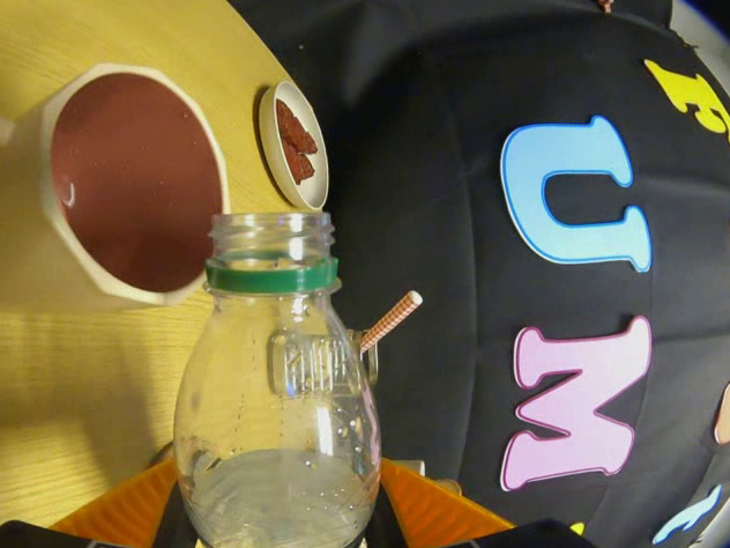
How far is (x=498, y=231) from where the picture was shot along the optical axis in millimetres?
610

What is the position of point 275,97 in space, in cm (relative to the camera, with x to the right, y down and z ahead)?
(-10.4, -26.8, 43.8)

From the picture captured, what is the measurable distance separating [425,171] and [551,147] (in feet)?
0.83

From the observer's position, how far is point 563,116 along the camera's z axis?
0.60 metres

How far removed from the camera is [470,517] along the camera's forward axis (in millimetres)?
85

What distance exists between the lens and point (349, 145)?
69.4 cm

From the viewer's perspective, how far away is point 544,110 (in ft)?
2.02

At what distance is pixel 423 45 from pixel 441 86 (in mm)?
154

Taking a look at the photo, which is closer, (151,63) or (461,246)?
(151,63)

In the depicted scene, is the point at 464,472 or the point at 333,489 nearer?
the point at 333,489

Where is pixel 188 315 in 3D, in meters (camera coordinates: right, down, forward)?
(-0.140, 0.037, 0.277)

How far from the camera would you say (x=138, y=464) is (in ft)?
0.59

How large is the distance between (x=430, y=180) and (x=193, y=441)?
0.64 meters

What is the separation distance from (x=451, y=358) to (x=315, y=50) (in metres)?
0.80

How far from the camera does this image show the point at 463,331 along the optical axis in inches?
23.64

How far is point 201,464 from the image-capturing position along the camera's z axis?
0.263 feet

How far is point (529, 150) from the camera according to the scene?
61.2 cm

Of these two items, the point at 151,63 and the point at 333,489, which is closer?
the point at 333,489

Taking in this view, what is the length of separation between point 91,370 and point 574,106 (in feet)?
2.82

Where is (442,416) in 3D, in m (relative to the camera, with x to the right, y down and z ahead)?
(0.141, 0.268, 0.587)

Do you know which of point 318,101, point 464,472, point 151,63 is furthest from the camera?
point 318,101

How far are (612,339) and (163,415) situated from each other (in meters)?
0.66

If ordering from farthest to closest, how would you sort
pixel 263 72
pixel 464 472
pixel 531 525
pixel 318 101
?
pixel 318 101 > pixel 464 472 > pixel 263 72 > pixel 531 525
